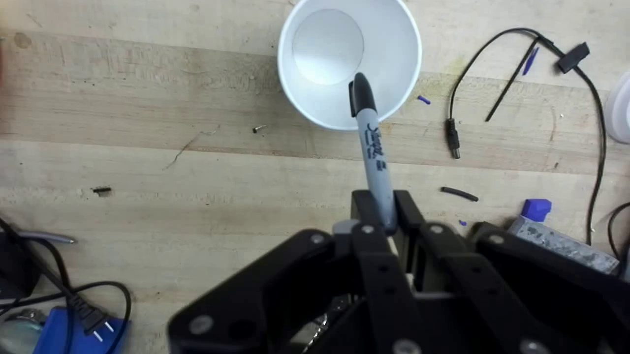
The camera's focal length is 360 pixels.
Question: From the camera's point of view, is the cup near (396, 59) or the marker near (376, 152) farther away?
Answer: The cup.

Question: For this image, determine the depth of pixel (207, 261).
Answer: 39.3 centimetres.

Question: Is pixel (261, 90) or pixel (439, 257) the nearer one?
Answer: Pixel (439, 257).

Question: Camera-to-pixel (65, 162) range?
Answer: 33.2 centimetres.

Question: Tell me the distance from the viewpoint to pixel (154, 232).
Answer: 37.1 centimetres.

